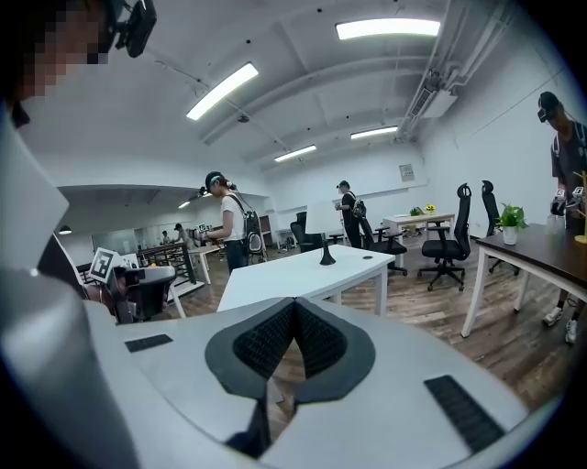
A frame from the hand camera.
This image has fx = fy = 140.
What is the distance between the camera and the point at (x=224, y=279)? about 9.5 ft
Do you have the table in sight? yes
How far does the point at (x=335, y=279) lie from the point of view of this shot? about 1.9 ft
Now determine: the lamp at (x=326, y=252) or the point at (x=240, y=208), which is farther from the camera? the point at (x=240, y=208)
